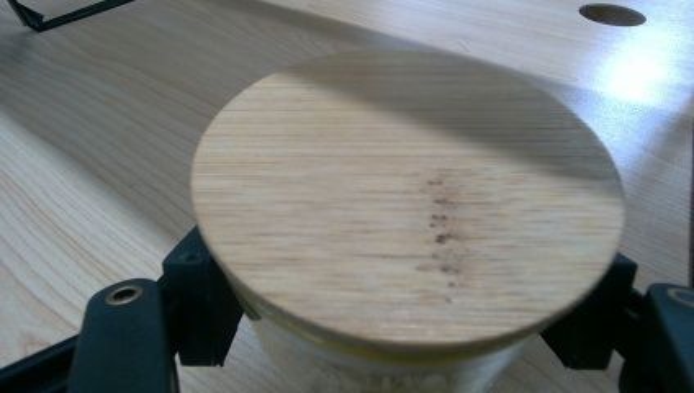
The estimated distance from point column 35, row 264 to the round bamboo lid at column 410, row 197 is 167 mm.
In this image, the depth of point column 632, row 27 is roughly 282 mm.
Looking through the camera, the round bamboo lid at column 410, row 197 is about 44 mm away.
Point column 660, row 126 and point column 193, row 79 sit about 282 mm from each other.
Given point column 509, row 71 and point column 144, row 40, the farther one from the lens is point column 144, row 40.
